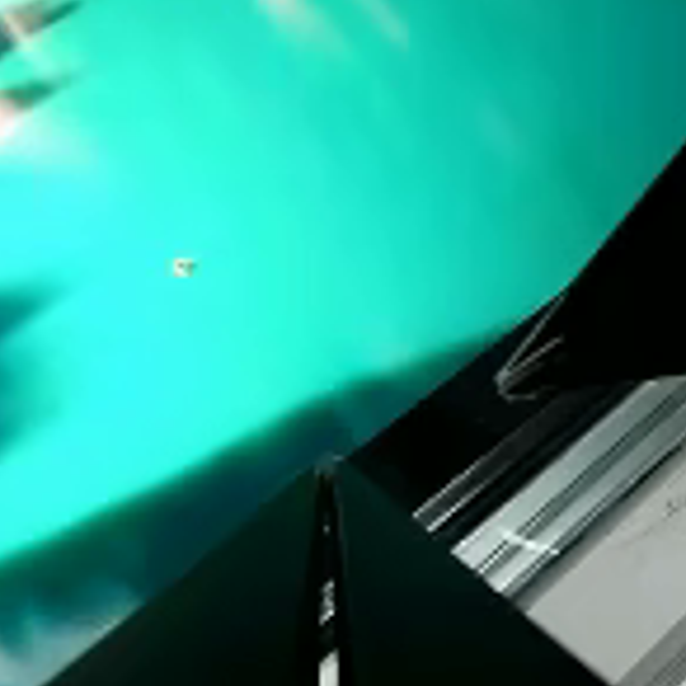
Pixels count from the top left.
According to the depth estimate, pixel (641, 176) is 588 mm from the camera.
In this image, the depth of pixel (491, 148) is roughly 554 mm.
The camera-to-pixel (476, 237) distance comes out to 546 mm.
